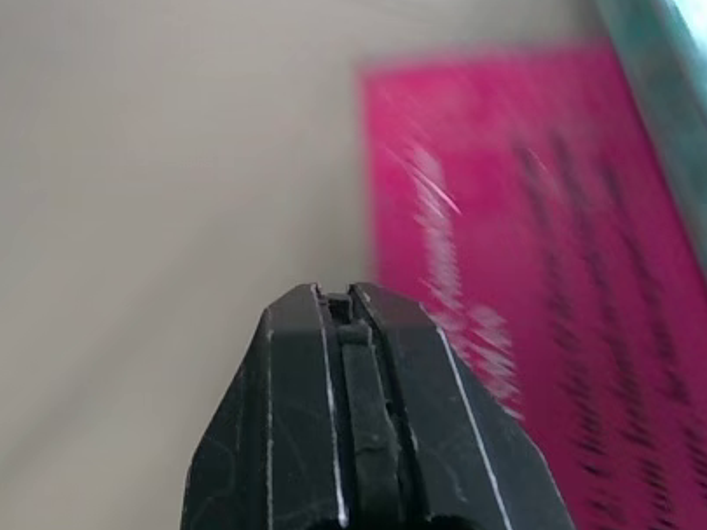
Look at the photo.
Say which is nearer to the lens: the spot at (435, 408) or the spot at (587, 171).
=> The spot at (435, 408) is in front.
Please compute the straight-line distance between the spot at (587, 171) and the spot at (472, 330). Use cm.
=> I'd say 4.9 centimeters.
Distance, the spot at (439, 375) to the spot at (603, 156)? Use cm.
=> About 11.0 centimeters.
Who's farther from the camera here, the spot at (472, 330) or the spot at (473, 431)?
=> Looks like the spot at (472, 330).
